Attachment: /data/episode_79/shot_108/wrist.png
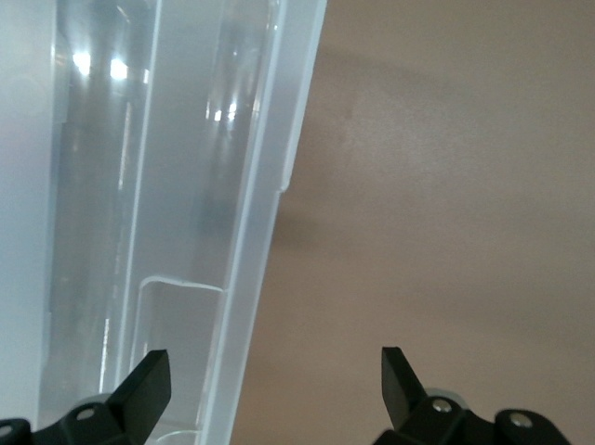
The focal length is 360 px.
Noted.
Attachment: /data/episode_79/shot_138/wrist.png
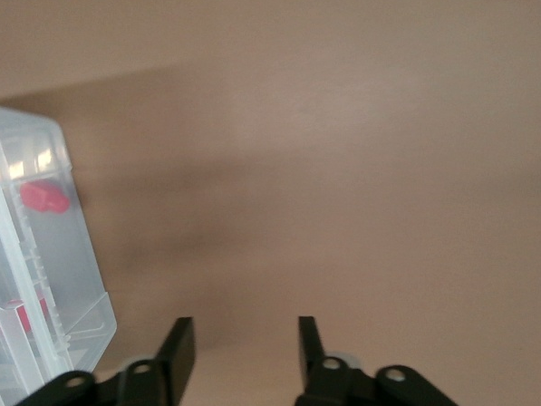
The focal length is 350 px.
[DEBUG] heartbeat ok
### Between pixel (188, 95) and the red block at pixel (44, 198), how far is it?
23 cm

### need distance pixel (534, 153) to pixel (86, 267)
64 cm

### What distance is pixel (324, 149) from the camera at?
47 cm

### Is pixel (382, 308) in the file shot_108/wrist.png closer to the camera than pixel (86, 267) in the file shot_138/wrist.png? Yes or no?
Yes

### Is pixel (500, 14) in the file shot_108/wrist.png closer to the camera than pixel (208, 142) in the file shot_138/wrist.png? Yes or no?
Yes

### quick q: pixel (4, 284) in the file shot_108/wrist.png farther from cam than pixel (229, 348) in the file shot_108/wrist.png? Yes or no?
Yes

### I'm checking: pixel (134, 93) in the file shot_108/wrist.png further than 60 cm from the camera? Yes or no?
No

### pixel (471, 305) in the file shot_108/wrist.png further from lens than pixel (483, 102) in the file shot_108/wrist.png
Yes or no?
Yes

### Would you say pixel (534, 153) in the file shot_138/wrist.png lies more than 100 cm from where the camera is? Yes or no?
No

